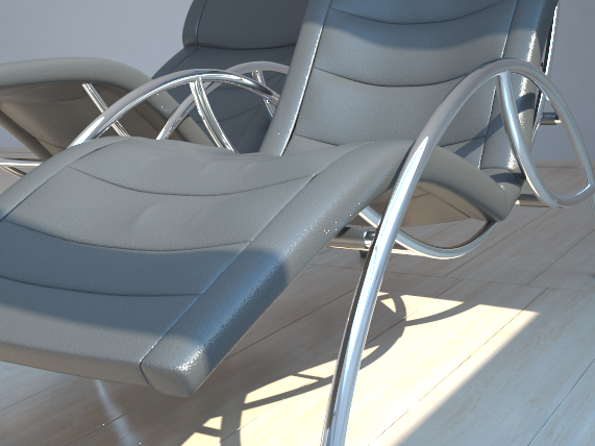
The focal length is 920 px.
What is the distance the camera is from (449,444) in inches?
66.3

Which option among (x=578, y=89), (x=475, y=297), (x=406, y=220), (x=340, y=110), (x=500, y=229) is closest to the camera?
(x=406, y=220)

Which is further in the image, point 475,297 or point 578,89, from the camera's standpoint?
point 578,89

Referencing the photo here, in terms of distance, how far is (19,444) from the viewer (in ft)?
5.75

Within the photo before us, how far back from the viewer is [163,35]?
6040mm

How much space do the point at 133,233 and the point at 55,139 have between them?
1425 millimetres

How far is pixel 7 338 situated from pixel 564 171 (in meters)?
3.91

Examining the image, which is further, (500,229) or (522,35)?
(500,229)

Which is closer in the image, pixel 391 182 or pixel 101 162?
pixel 391 182

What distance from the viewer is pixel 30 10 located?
21.7 feet

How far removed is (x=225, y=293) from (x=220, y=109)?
209 centimetres

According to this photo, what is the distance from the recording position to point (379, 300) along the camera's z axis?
8.50ft

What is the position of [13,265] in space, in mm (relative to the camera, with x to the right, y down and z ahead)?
(-448, 66, 1446)

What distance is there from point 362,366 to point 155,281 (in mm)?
895

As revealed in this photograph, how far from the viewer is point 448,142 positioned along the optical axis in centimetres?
219

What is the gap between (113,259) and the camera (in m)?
1.39

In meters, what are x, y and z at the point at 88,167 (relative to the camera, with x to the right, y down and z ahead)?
(-0.39, -0.10, 1.70)

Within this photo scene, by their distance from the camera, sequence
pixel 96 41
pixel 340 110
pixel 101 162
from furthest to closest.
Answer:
pixel 96 41 → pixel 340 110 → pixel 101 162

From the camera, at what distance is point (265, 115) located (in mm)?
3018

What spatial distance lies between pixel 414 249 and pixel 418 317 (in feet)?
2.67

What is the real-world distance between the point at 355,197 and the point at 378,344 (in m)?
0.91

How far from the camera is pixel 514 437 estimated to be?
1703 mm

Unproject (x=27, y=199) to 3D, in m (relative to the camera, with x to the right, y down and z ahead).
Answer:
(-0.48, -0.04, 1.62)
